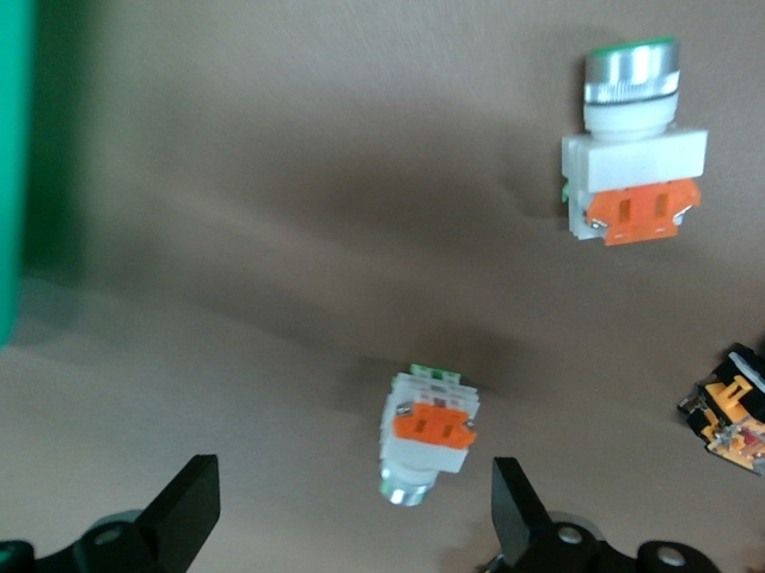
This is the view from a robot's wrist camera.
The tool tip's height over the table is 59 millimeters.
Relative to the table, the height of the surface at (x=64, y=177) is 0 millimeters.
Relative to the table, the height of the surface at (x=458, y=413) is 24 millimeters.
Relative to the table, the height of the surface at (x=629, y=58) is 20 millimeters.
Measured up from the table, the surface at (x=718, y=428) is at 23 millimeters.
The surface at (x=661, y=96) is 21 millimeters above the table.
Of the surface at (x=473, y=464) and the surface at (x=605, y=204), the surface at (x=473, y=464) is lower.
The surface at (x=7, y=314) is 31 millimeters above the table.
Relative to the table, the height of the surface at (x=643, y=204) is 26 millimeters.
